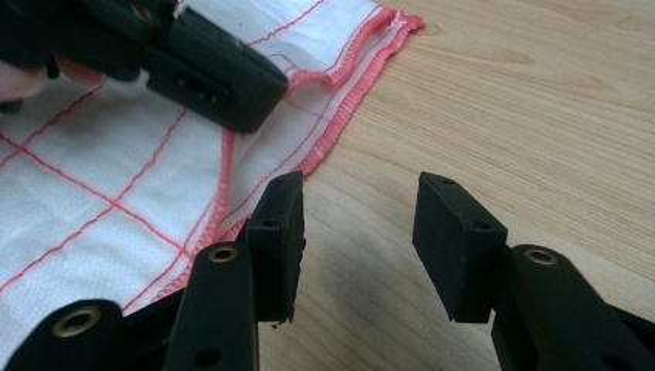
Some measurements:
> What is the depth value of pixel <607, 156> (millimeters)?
143 mm or so.
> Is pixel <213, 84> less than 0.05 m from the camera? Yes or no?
No
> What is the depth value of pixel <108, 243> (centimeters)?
Roughly 12.7 cm from the viewpoint.
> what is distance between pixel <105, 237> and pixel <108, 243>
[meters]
Estimated: 0.003 m.
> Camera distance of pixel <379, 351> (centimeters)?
10.6 cm.
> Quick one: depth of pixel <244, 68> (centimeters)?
Roughly 10.4 cm from the viewpoint.
